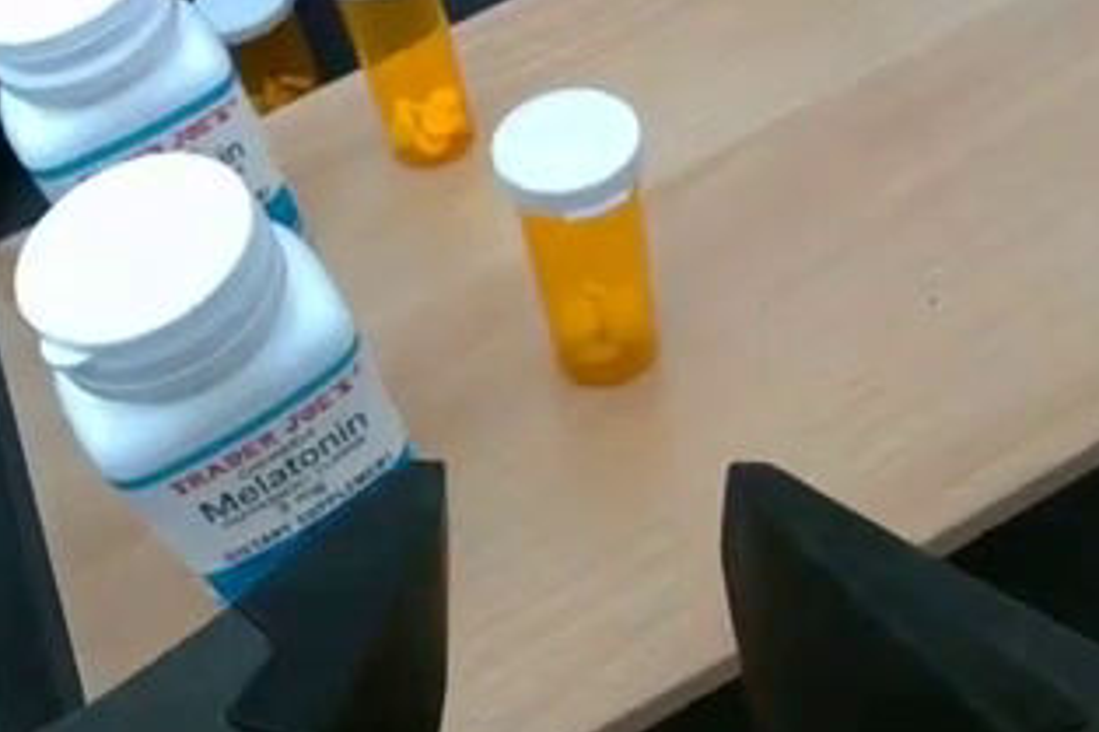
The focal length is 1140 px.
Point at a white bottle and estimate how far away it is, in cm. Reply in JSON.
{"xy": [229, 408], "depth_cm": 17.7}
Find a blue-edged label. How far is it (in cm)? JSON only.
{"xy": [243, 495], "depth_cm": 19.2}
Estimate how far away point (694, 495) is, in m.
0.220
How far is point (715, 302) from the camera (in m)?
0.248
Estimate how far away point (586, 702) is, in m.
0.200
